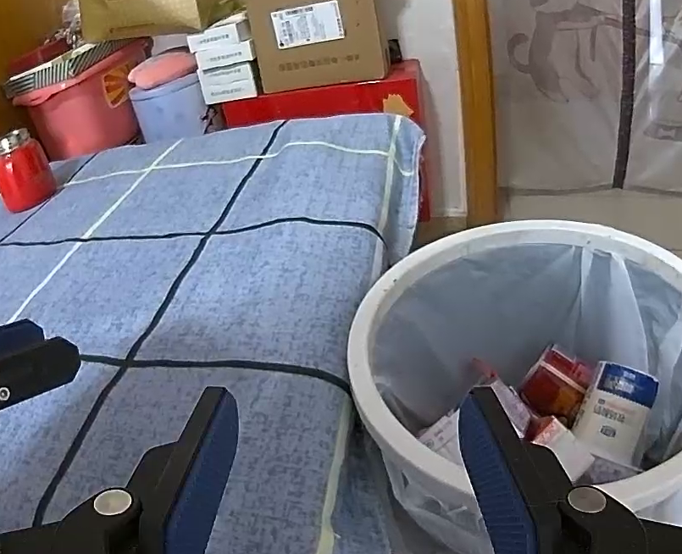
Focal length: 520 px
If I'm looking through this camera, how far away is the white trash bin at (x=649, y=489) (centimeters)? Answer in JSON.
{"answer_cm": 18.5}
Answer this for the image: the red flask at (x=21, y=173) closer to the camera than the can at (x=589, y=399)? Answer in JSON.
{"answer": false}
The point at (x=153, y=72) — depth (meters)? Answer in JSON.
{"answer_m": 0.998}
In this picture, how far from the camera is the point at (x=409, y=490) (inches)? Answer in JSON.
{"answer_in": 9.5}
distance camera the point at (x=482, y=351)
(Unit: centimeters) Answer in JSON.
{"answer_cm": 39.6}
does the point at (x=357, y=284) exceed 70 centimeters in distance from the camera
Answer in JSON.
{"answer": false}
